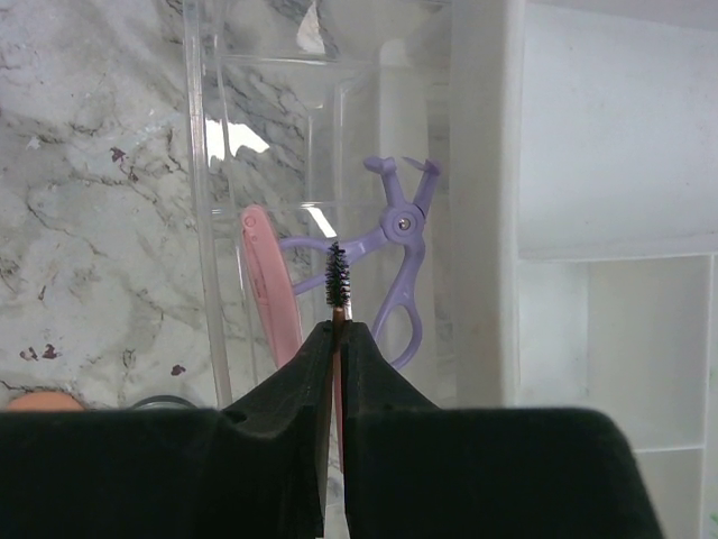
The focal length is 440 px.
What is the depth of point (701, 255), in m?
0.13
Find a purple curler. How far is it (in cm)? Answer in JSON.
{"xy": [403, 224], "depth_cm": 19.0}
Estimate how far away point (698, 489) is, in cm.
14.1
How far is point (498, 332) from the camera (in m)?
0.13
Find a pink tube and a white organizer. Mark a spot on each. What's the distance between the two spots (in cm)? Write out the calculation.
Pink tube: pixel (267, 286), depth ≈ 17.9 cm
White organizer: pixel (583, 146), depth ≈ 16.4 cm
Offset in the image plane ≈ 13.3 cm
Depth offset = 17.9 − 16.4 = 1.5 cm
Straight-line distance = √(offset in the image plane² + depth offset²) = √(13.3² + 1.5²) = 13.4 cm
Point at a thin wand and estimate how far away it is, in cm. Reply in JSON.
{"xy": [334, 275], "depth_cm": 13.7}
